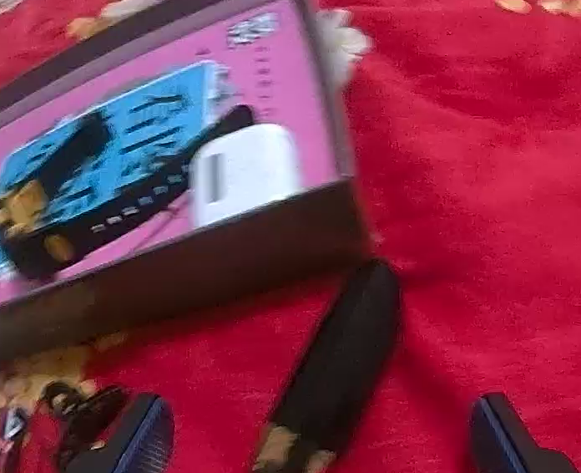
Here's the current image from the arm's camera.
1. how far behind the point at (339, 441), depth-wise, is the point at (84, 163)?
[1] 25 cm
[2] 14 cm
2
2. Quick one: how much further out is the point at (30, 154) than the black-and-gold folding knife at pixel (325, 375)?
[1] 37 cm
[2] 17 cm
2
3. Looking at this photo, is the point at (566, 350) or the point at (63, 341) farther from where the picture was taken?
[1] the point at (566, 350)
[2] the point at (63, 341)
2
